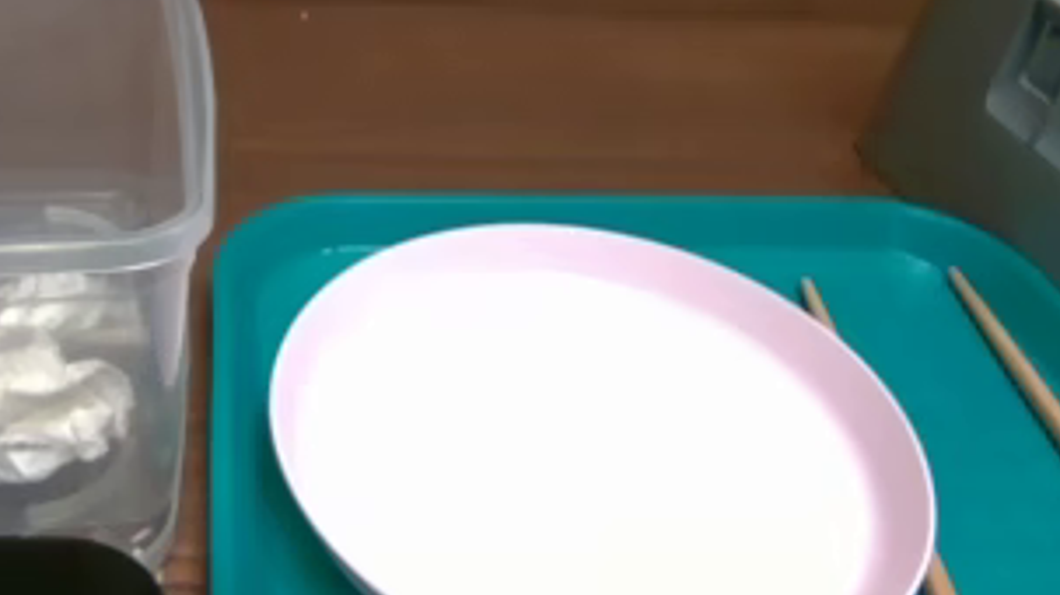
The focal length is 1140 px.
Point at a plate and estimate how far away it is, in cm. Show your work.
Pixel: (603, 463)
Endpoints: (270, 386), (928, 550)
Span in pixels = √((928 - 270)² + (550 - 386)²) = 678 px
True span ≈ 18.2 cm
Distance = focal length · true span / span in pixels = 1140 · 18.2 / 678 = 30.6 cm
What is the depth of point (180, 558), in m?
0.299
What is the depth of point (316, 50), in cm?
55.3
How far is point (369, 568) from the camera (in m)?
0.272
